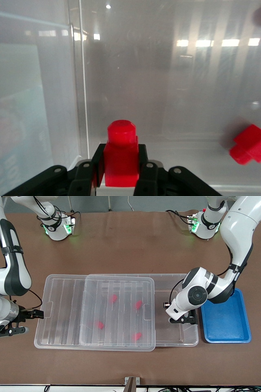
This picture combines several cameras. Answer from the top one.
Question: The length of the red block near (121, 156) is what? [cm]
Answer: The estimated length of the red block near (121, 156) is 5.9 centimeters.

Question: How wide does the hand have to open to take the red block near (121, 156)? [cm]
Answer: The width across the red block near (121, 156) works out to 3.0 centimeters.

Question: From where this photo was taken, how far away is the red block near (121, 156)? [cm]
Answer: The range from the camera to the red block near (121, 156) is 13.7 centimeters.

